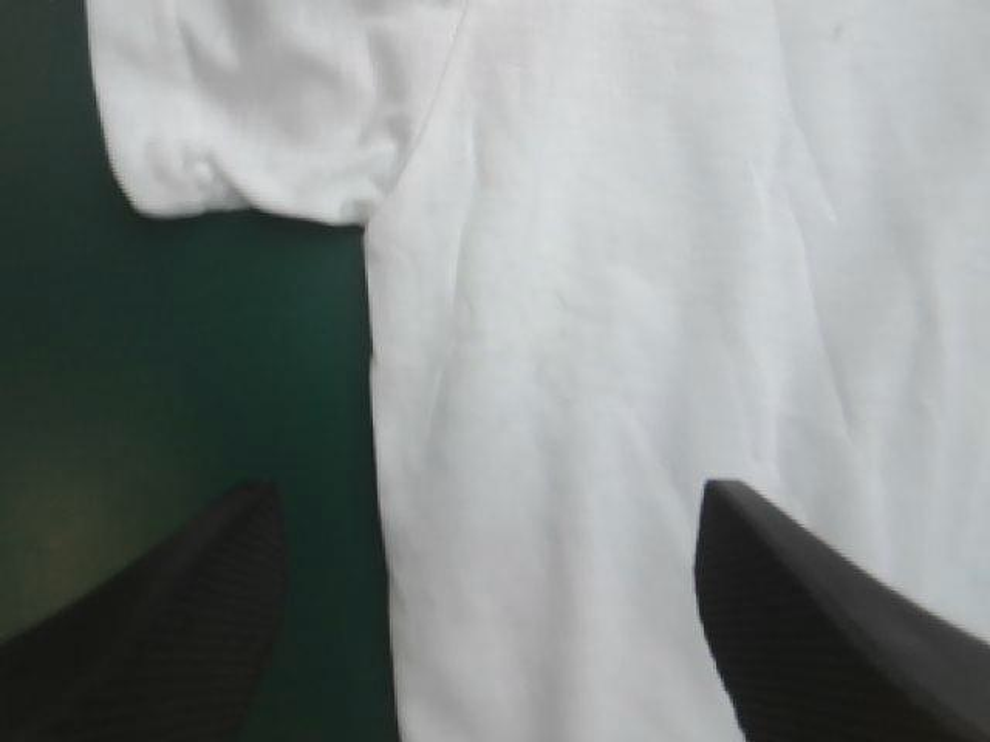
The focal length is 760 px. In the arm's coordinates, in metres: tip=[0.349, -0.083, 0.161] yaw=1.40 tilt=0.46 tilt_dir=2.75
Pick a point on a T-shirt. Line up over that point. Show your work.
T-shirt: at (678, 232)
Where the gripper would land: (464, 484)
Error right in the image ≈ 0.060 m
Error up in the image ≈ 0.065 m
Image right, in the arm's axes = (cos(yaw), sin(yaw)) = (cos(1.40), sin(1.40)) = (0.170, 0.985)
Image up, in the arm's axes = (-sin(yaw), cos(yaw)) = (-0.985, 0.170)
Move = error right × image right + error up × image up = 0.060 × (0.170, 0.985) + 0.065 × (-0.985, 0.170) = (-0.054, 0.070) m
New position = tip + move = (0.349, -0.083) + (-0.054, 0.070) = (0.295, -0.013) m
Distance to move = √((-0.054)² + 0.070²) = 0.088 m
Already lined up (within 0.02 m)? 0.088 ≥ 0.02, so no
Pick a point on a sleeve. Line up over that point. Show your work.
Sleeve: at (283, 107)
Where the gripper would land: (464, 484)
Error right in the image ≈ -0.044 m
Error up in the image ≈ 0.098 m
Image right, in the arm's axes = (cos(yaw), sin(yaw)) = (cos(1.40), sin(1.40)) = (0.170, 0.985)
Image up, in the arm's axes = (-sin(yaw), cos(yaw)) = (-0.985, 0.170)
Move = error right × image right + error up × image up = -0.044 × (0.170, 0.985) + 0.098 × (-0.985, 0.170) = (-0.104, -0.027) m
New position = tip + move = (0.349, -0.083) + (-0.104, -0.027) = (0.245, -0.110) m
Distance to move = √((-0.104)² + (-0.027)²) = 0.107 m
Already lined up (within 0.02 m)? 0.107 ≥ 0.02, so no
